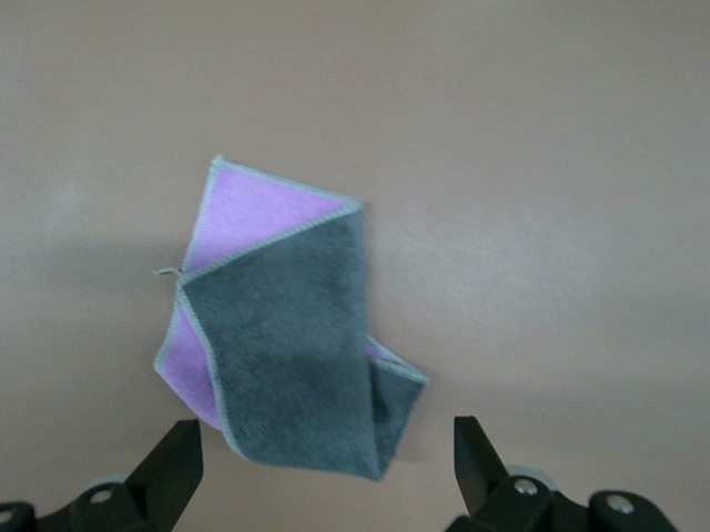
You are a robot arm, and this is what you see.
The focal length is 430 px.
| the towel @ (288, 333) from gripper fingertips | 12 cm. |
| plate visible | No. |
